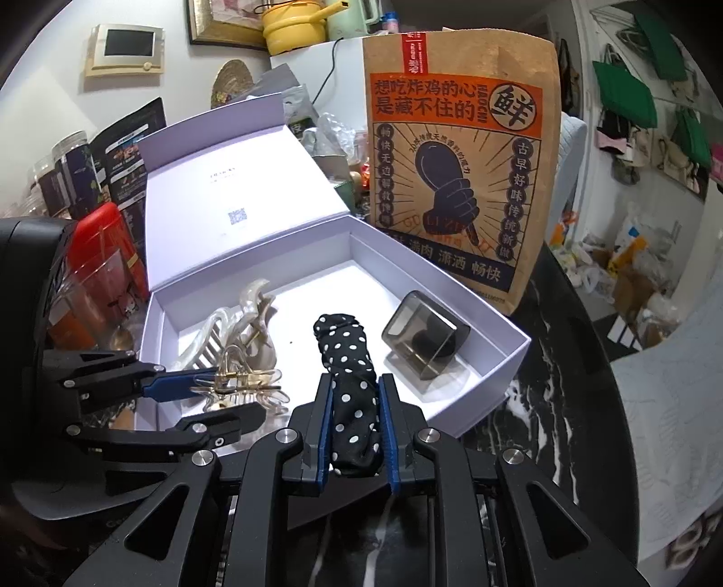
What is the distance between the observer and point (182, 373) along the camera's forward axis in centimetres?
14.0

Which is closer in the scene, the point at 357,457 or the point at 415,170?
the point at 357,457

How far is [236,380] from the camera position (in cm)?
15.5

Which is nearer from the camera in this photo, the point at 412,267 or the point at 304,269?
the point at 412,267

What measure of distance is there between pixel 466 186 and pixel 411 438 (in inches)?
7.16

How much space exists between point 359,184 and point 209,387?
37.2cm

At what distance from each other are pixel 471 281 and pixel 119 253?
0.331 metres

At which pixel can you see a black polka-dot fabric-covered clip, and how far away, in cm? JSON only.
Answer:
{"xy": [348, 375], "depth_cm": 11.1}

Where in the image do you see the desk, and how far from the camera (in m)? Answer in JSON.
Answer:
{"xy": [561, 361], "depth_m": 0.177}

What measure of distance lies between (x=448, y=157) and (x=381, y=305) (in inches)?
5.45

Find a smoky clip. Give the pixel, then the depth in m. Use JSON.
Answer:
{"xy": [422, 339], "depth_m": 0.172}

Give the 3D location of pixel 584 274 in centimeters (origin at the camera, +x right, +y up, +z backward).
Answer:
(140.5, 20.6, -127.9)

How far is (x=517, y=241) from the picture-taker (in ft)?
0.588

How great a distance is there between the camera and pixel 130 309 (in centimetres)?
21.1

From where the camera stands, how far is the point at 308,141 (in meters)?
0.383

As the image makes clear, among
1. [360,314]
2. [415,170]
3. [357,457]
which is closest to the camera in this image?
[357,457]

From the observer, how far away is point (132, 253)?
0.283 metres

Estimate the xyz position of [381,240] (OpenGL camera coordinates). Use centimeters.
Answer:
(2.3, 6.0, -24.3)

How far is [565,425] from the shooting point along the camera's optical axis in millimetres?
138

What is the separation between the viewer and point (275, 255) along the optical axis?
0.264 metres
